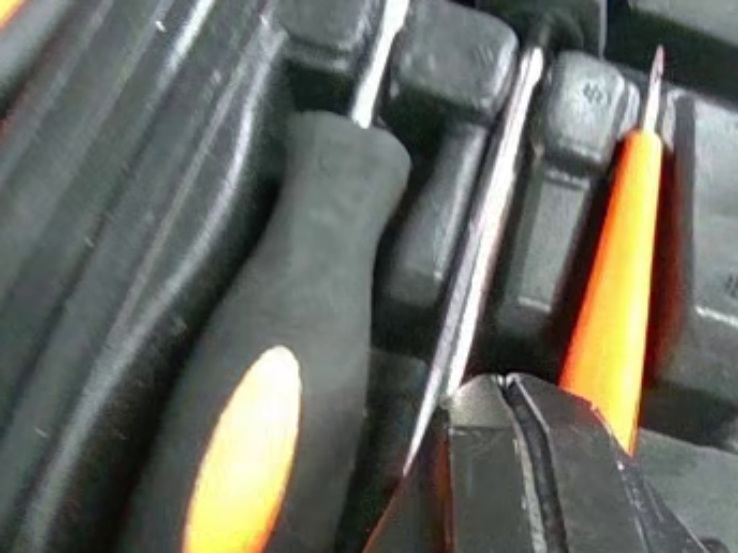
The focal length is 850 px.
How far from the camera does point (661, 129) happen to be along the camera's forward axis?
0.130 m

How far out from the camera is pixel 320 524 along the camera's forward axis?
0.090m

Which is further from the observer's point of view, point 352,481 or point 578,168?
point 578,168

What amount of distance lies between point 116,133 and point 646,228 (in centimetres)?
7.0

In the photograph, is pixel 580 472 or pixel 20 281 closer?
pixel 580 472

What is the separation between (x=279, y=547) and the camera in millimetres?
86

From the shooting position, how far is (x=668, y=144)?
0.424ft

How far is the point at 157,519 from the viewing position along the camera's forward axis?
8.6 cm

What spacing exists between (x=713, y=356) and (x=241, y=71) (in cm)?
7.5

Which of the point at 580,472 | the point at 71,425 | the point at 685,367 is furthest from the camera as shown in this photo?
the point at 685,367

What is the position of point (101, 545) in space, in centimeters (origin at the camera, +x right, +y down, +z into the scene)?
(-2.9, 2.9, 9.1)

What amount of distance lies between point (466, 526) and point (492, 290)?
56 mm

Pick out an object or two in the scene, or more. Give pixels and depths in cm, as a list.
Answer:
- black-and-orange-handled screwdriver [234,487]: 8.8 cm

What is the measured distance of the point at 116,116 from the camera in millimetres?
104

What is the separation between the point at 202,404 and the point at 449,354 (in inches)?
1.30

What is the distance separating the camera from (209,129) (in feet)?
0.373

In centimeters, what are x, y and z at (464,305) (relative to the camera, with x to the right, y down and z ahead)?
(1.3, 0.4, 11.3)

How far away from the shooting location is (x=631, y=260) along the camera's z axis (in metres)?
0.115
